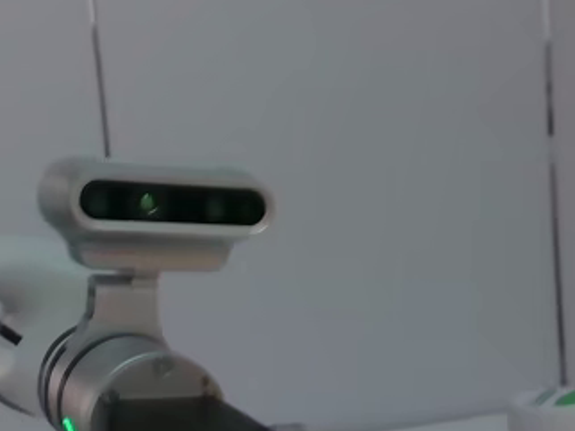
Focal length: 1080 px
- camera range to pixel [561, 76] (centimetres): 100
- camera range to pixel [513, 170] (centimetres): 102
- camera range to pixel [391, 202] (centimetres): 99
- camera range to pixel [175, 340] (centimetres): 94
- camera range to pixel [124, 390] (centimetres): 44
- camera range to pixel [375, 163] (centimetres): 98
